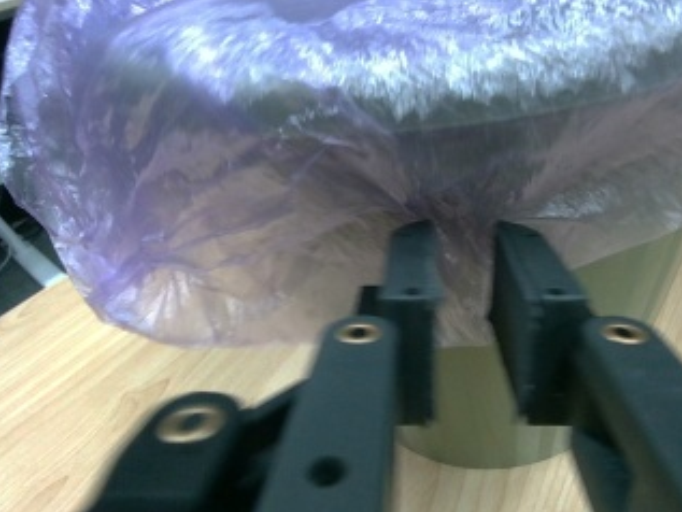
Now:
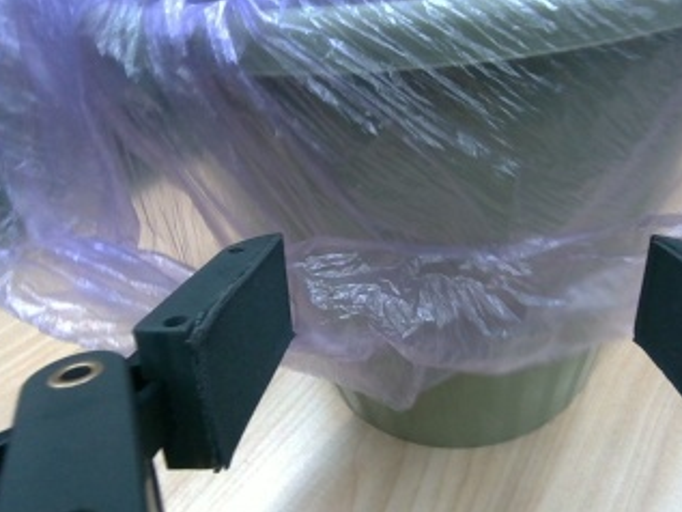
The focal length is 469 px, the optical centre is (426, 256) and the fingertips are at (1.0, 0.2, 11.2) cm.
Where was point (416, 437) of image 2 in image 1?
[448, 459]
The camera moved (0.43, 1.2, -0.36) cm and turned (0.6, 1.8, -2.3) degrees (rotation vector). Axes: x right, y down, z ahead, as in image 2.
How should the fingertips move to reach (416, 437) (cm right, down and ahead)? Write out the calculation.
Match in image 1: (448, 459)
Lens distortion: small
Without the rotation = (448, 459) rotated by (-0.6, -1.8, 2.3) degrees = (425, 465)
Disparity in y = 465 - 437 = 28 px
Pixels from centre = 465 - 256 = 209 px
Depth = (focal length × move down - pixels from centre × move ahead) / disparity = (469 × 1.2 - 209 × (-0.36)) / 28 = (562.8 - (-75.24)) / 28 = 638.04 / 28 = 22.8 cm
Right of the camera = (x - centre x) × depth / focal length = (416 - 426) × 22.8 / 469 = -0.5 cm
Down from the camera = (y - centre y) × depth / focal length = (437 - 256) × 22.8 / 469 = 8.8 cm
Offset = (right, down, depth) - fingertips = (-0.5, 8.8, 22.8) - (1.0, 0.2, 11.2) = (-1.5, 8.6, 11.6) cm
Between the fingers? no
